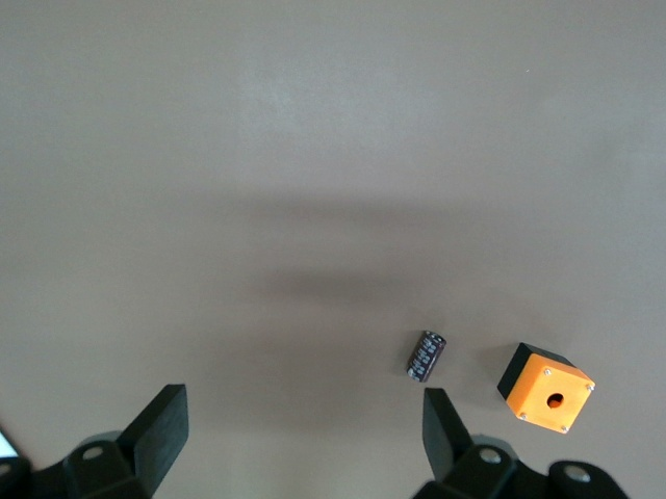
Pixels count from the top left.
| distance camera to the orange box at (547, 387) | 49 cm |
| distance between pixel (468, 40) and the orange box at (547, 387) | 42 cm |
| camera range gap pixel (475, 418) over pixel (570, 402) | 7 cm |
| depth of pixel (399, 372) | 55 cm |
| depth of pixel (235, 221) | 49 cm |
| pixel (98, 461) z distance from camera | 10 cm |
| shallower of pixel (468, 40) and pixel (291, 449) | Pixel (468, 40) |
